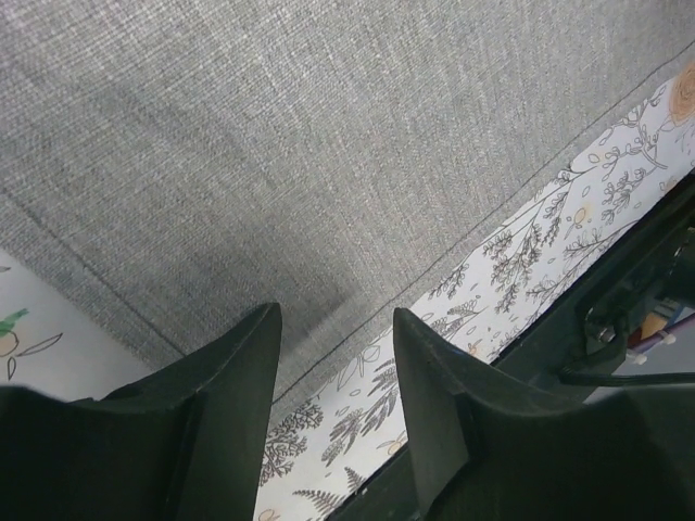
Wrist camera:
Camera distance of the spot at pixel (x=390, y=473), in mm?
Estimated at 236 mm.
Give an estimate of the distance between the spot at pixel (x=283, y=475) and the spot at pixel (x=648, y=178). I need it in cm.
It comes to 26.1 cm.
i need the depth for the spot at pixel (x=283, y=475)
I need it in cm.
It's 19.1 cm away.
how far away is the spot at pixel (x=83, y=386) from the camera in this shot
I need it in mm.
About 128 mm.
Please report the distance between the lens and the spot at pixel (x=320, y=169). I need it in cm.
Close to 13.9 cm.
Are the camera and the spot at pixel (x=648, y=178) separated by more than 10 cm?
yes
